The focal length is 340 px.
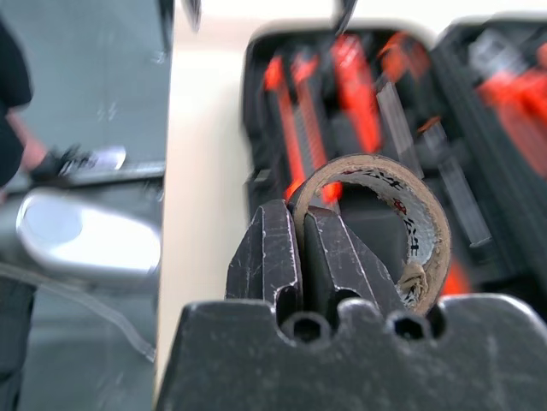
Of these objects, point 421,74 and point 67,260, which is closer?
point 421,74

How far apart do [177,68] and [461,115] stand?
8.54 inches

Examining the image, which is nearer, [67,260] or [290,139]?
[290,139]

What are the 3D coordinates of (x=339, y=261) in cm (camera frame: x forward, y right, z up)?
(6.5, 1.3, -1.1)

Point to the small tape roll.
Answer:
[376, 214]

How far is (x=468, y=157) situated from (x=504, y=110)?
0.168ft

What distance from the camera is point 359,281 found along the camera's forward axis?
2.43 inches

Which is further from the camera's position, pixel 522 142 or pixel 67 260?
pixel 67 260

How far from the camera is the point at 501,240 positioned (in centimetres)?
18.1

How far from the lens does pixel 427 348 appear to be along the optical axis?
0.046m

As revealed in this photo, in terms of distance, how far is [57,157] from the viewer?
1.033m

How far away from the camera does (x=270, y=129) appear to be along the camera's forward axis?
21.9cm

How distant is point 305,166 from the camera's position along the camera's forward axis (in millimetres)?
204

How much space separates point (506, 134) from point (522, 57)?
8.7 centimetres

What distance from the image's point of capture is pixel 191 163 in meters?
0.231

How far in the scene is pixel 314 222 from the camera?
77 millimetres

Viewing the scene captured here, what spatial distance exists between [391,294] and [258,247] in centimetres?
2.7

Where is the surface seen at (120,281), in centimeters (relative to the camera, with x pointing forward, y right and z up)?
(39.0, -17.5, -9.1)
